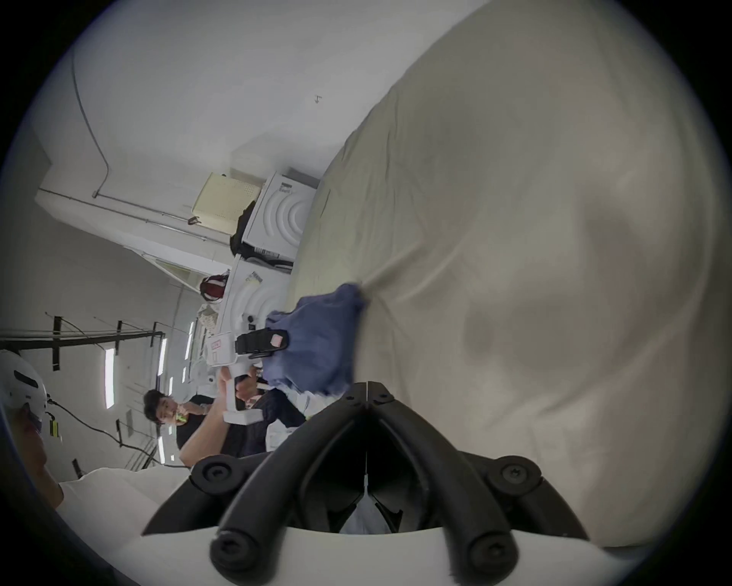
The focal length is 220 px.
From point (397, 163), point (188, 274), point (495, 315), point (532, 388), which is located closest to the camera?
point (532, 388)

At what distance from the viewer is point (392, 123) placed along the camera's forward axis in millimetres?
435

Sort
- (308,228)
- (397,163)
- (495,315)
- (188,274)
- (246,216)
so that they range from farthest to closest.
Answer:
(188,274) > (246,216) > (308,228) > (397,163) > (495,315)

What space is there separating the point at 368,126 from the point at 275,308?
100.6 centimetres

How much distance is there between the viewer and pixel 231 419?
30.8 centimetres

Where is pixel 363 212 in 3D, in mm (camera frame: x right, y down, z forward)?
(-5, -163, 418)

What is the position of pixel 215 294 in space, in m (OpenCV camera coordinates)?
(-0.830, 0.008, 1.012)

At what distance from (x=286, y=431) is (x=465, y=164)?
1.481m

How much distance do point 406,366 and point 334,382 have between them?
13.8 cm

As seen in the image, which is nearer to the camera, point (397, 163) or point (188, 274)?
point (397, 163)

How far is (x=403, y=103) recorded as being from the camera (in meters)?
0.418

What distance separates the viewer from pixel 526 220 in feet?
0.433

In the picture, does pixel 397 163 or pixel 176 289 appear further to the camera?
pixel 176 289

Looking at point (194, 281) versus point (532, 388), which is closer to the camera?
point (532, 388)

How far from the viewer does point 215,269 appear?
1.892m

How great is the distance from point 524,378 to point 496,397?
2.5 centimetres

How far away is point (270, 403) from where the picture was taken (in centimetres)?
116.6

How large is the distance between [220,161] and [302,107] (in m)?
0.907

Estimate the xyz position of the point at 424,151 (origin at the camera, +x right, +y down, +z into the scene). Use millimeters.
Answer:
(90, -217, 277)

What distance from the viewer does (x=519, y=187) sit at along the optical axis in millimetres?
139

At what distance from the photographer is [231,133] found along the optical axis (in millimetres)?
1009

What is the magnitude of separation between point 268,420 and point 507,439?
56.67 inches

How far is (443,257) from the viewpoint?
20.5cm
